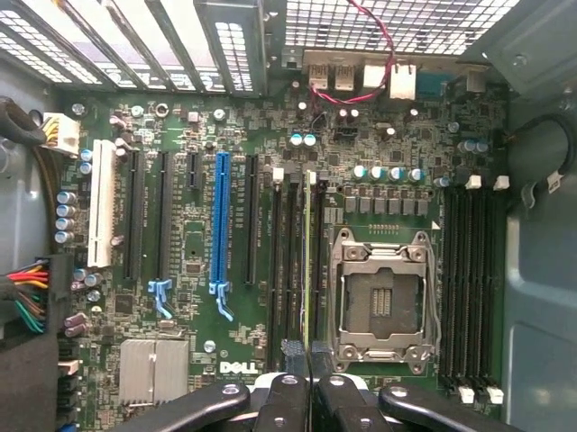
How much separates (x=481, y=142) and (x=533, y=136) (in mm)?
33

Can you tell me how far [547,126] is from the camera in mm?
225

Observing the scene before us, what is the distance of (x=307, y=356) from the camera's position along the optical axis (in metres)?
0.119

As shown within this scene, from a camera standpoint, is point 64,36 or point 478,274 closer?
point 64,36

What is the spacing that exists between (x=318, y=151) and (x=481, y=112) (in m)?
0.127

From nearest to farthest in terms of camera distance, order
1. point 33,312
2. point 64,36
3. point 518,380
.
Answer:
point 64,36 → point 33,312 → point 518,380

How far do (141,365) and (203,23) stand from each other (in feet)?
0.715

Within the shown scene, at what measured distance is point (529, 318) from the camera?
0.778ft

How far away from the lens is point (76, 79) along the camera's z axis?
236 mm

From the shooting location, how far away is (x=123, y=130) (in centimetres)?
25.5

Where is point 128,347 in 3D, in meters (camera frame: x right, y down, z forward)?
(-0.110, 0.088, 0.243)

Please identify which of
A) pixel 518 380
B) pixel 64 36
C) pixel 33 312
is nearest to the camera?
pixel 64 36

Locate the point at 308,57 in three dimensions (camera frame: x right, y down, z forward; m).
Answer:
(0.014, -0.107, 0.232)

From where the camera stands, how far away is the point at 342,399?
0.288 ft

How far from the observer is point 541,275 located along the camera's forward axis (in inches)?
9.14

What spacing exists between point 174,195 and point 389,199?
0.507ft

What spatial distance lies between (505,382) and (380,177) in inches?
6.90

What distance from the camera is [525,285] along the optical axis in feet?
0.806

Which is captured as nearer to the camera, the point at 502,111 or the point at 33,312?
the point at 33,312

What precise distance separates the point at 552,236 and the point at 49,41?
0.317 m

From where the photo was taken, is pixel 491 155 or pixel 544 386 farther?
pixel 491 155

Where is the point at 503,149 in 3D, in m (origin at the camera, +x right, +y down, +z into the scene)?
(0.162, -0.053, 0.264)

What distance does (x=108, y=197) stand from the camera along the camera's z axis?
0.246 metres
